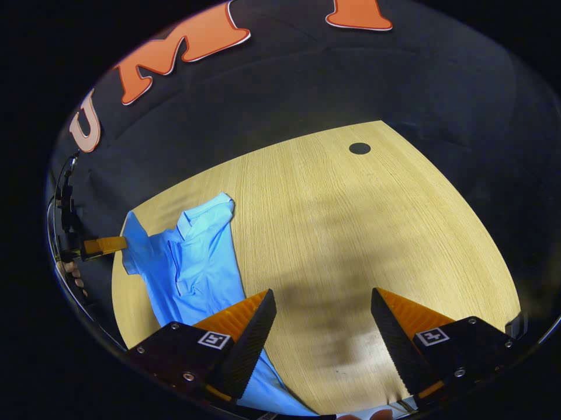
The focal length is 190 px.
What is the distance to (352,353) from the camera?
0.167 m

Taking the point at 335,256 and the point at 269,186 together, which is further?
the point at 269,186

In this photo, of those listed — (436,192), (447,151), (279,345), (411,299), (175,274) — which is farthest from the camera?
(447,151)

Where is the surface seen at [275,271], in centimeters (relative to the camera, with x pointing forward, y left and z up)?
(29.4, 1.1, -11.4)

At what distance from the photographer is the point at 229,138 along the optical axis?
50.9 cm

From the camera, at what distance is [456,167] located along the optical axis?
1.350 ft

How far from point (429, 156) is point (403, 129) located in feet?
0.488

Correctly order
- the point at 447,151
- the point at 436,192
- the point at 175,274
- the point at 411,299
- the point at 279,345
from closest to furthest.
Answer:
the point at 411,299, the point at 279,345, the point at 436,192, the point at 175,274, the point at 447,151

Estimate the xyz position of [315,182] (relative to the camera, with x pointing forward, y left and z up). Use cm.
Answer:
(39.5, -7.4, 6.8)

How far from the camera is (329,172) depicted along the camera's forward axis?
15.79 inches

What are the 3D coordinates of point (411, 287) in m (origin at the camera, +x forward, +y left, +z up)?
(0.195, -0.180, -0.127)

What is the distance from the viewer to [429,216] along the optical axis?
247 mm

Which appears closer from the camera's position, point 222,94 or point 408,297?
point 408,297

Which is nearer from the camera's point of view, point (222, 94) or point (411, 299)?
point (411, 299)

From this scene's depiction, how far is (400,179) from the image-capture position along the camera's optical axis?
0.319 m

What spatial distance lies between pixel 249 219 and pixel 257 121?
311mm

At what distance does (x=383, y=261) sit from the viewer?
0.239 m

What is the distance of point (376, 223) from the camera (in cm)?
28.2

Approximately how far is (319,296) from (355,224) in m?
0.148

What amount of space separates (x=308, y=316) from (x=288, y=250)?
0.423ft

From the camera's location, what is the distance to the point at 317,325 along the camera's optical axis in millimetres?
213

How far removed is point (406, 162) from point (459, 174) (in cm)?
34.8

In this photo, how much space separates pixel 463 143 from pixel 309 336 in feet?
2.311
